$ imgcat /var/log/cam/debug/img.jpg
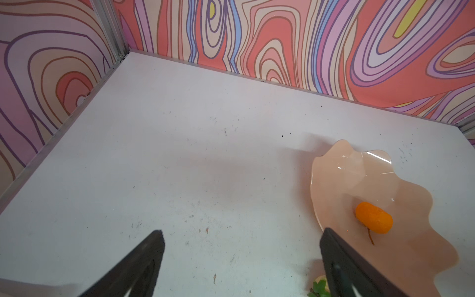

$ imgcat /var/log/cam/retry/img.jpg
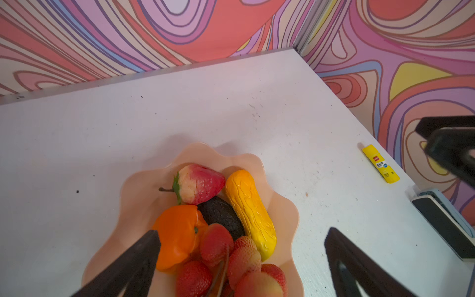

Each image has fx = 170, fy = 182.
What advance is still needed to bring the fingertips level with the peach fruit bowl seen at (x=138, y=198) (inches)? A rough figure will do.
4
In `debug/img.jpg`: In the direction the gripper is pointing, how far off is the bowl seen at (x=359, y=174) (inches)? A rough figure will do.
9
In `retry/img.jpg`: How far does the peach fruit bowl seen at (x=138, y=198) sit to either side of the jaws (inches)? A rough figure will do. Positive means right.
-5
